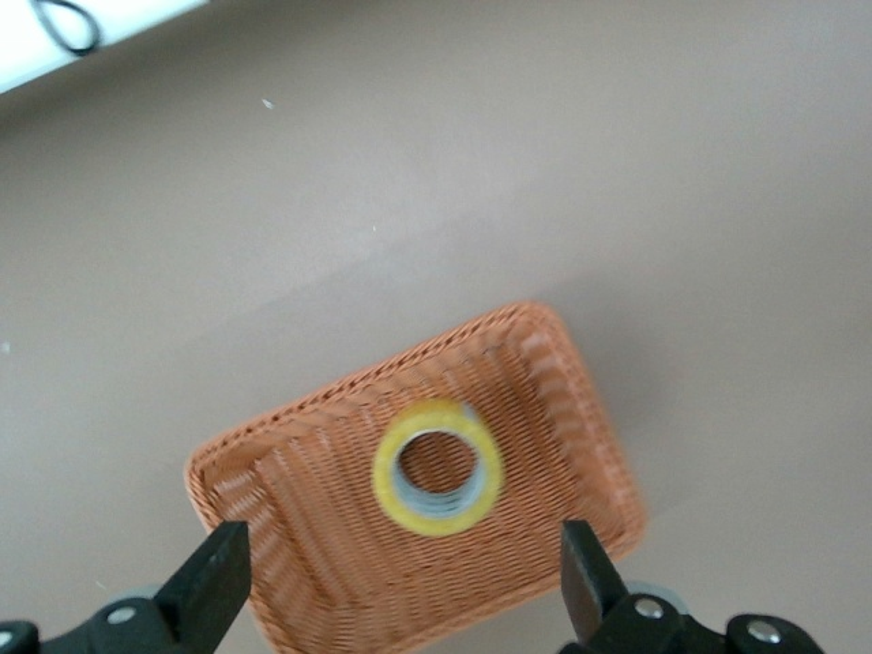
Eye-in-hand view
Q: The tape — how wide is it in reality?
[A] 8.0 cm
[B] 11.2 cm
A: [B] 11.2 cm
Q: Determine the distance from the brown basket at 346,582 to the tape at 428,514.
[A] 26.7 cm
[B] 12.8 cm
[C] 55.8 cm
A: [B] 12.8 cm
